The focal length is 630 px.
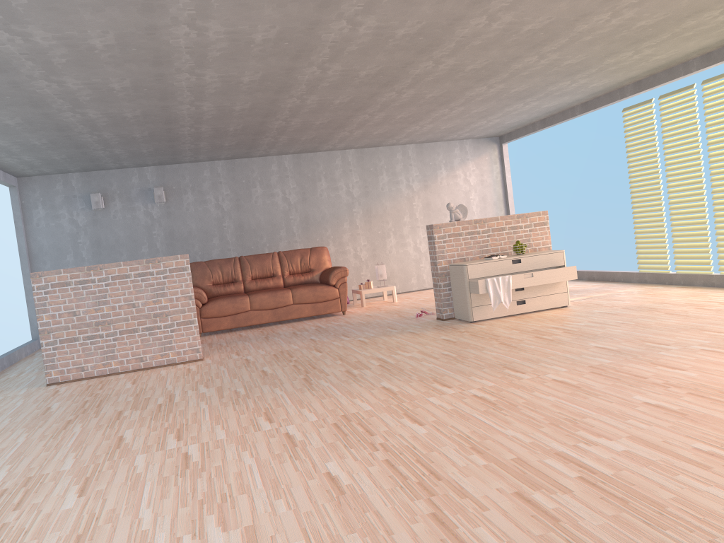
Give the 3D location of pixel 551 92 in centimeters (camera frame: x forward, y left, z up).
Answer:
(757, -229, 216)

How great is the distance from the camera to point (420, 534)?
81.8 inches

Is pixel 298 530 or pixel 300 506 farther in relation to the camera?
pixel 300 506

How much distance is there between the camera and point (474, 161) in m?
10.8

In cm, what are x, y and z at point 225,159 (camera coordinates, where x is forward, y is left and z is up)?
(969, 210, 173)

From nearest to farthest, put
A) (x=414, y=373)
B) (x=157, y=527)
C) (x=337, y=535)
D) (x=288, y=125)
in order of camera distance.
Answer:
(x=337, y=535), (x=157, y=527), (x=414, y=373), (x=288, y=125)

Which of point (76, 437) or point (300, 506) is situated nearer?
point (300, 506)

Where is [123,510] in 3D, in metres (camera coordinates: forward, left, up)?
(2.60, 0.99, -0.99)

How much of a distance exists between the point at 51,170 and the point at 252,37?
5639 mm

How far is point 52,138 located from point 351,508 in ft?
19.6

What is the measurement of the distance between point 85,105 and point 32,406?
2620 millimetres

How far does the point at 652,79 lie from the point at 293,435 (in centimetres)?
630

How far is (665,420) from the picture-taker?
9.43 feet

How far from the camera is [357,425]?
3372 mm

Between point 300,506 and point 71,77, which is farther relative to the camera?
point 71,77

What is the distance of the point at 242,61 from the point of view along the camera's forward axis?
487 cm

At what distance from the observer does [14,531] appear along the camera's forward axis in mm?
2520

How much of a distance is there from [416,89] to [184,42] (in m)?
2.91

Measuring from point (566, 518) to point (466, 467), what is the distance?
591 millimetres

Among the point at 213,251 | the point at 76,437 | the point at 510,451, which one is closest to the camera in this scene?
the point at 510,451

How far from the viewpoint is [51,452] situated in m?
3.59

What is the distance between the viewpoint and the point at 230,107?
6307 millimetres

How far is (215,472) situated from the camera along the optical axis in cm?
292
